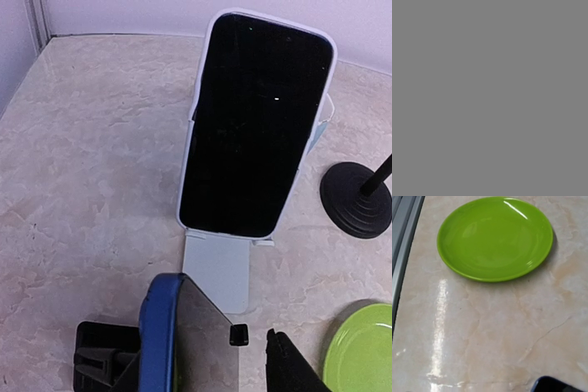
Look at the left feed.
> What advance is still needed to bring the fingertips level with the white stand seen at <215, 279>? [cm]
~15.6 centimetres
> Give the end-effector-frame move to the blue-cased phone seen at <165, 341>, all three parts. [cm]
1.2 centimetres to the left / 3.3 centimetres up / 2.3 centimetres back
